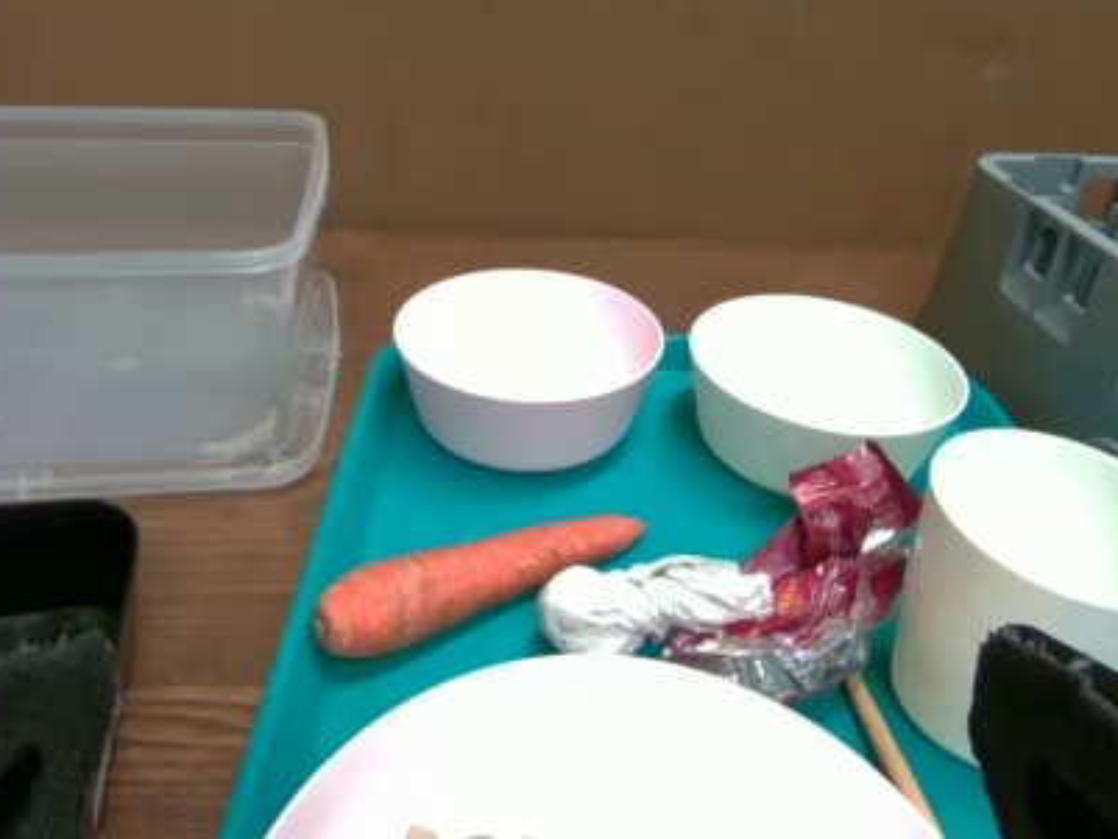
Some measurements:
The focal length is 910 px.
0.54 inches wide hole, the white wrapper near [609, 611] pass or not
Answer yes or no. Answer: No
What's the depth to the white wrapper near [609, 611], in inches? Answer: About 11.4 inches
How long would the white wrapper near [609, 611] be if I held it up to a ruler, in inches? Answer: About 3.0 inches
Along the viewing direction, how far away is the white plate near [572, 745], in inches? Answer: About 10.4 inches
